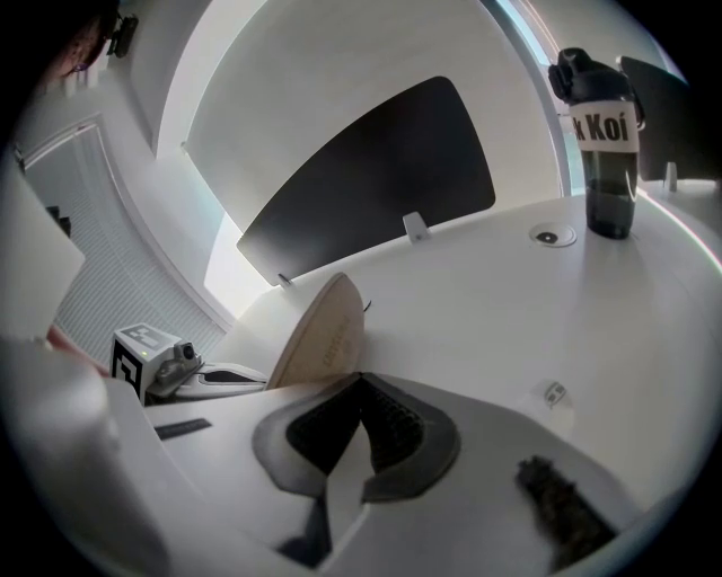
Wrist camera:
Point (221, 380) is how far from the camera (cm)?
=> Somewhere near 15.7 centimetres.
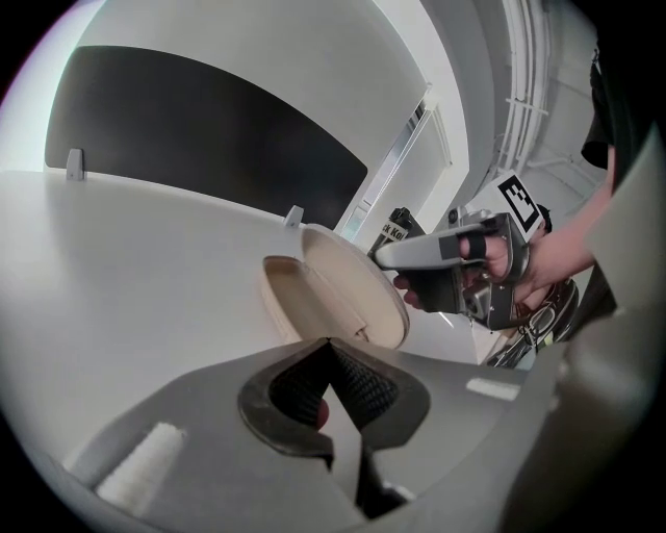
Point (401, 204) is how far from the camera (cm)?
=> Somewhere near 110.1 centimetres.
